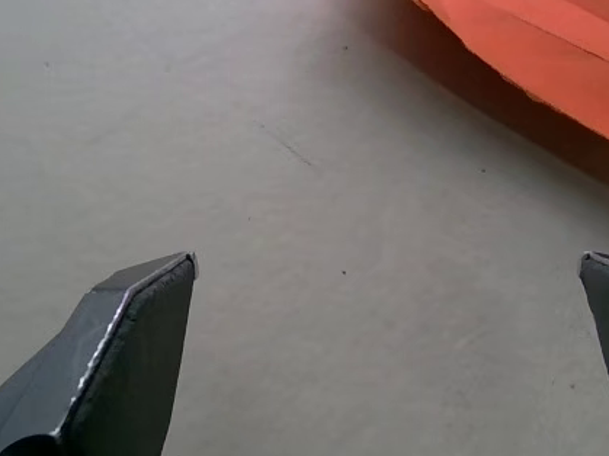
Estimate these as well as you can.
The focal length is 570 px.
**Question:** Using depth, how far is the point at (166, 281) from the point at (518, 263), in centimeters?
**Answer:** 9

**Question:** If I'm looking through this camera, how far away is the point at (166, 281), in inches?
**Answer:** 3

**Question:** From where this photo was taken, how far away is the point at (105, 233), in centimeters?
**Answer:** 14

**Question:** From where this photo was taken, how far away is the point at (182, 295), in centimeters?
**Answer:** 9

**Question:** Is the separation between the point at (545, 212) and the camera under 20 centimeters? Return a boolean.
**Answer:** true

